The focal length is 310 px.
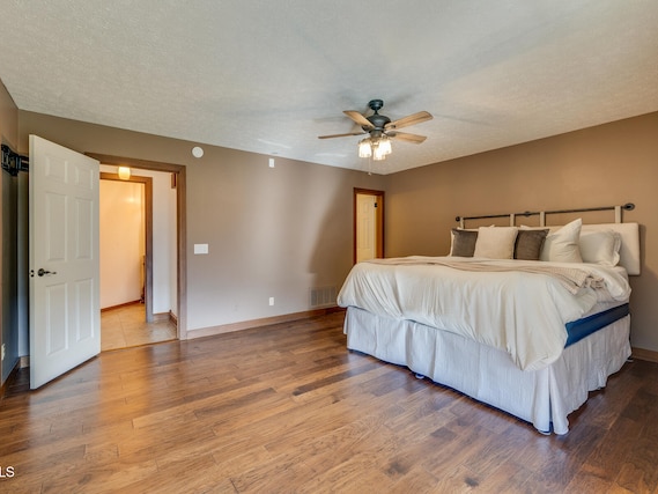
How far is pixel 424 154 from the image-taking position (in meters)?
4.46

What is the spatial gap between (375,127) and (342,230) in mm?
2581

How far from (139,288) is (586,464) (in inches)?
254

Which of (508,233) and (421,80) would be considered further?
(508,233)

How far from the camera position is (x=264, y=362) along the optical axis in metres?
3.03

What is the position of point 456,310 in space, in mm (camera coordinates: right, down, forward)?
(958, 481, 2373)

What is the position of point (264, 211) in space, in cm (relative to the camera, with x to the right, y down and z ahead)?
(-91, -50, 437)

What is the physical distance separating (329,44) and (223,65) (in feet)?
2.59

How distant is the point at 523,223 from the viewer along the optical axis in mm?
4029

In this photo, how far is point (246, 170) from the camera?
13.8 ft

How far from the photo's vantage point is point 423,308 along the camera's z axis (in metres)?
2.62

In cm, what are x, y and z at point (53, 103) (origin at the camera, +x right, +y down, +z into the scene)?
(-247, -128, 275)

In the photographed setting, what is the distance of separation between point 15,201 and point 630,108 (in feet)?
18.9

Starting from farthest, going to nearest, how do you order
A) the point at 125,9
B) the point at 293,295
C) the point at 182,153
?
the point at 293,295
the point at 182,153
the point at 125,9

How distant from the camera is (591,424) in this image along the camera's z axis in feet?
6.62

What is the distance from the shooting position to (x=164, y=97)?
2.68 meters

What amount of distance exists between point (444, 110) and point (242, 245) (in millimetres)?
2881

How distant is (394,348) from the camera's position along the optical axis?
292 centimetres

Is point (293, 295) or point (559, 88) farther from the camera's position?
point (293, 295)

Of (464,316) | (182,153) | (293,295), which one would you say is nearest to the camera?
(464,316)

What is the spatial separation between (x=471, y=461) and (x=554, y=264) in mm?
1751

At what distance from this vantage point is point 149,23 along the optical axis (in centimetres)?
178

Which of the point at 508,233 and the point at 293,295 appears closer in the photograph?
the point at 508,233
